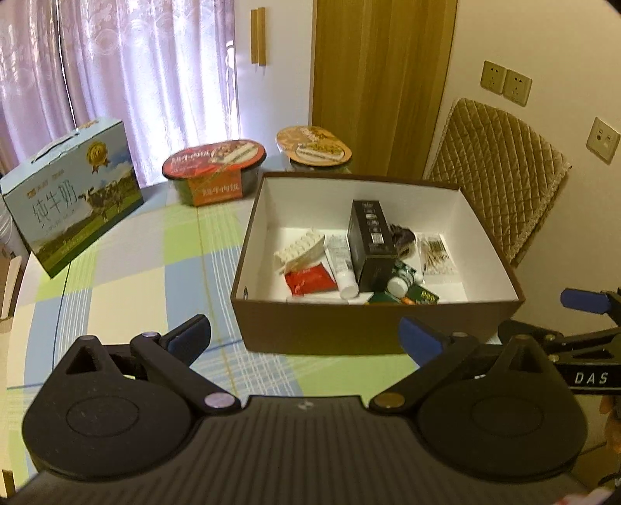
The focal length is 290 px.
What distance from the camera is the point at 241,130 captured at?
4.529 ft

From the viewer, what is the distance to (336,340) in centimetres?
31.4

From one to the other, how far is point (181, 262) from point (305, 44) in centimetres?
57.4

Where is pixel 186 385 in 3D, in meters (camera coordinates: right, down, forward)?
(-0.031, 0.036, 0.064)

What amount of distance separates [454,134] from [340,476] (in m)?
0.935

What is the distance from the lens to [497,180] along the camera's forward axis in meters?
0.672

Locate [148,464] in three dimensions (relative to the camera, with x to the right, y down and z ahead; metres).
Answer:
(-0.029, 0.040, 0.036)

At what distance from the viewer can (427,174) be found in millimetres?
979

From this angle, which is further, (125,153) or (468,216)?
(125,153)

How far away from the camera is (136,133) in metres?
1.172

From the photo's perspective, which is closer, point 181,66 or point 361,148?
point 361,148

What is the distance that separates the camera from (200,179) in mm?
494

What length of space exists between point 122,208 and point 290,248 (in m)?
0.377

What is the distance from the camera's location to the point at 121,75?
95.3cm

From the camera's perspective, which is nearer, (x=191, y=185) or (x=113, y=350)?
(x=113, y=350)

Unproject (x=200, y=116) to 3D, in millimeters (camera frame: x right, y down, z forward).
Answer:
(-510, -634, 1245)

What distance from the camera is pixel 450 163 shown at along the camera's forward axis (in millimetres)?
809

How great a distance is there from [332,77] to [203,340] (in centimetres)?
69.2

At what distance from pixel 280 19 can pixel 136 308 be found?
0.818 metres

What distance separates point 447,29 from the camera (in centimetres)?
62.8

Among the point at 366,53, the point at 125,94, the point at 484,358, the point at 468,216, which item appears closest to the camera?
the point at 484,358

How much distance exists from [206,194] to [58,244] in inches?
12.43

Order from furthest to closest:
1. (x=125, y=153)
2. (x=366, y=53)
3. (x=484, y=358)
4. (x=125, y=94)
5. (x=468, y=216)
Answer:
1. (x=125, y=94)
2. (x=366, y=53)
3. (x=125, y=153)
4. (x=468, y=216)
5. (x=484, y=358)
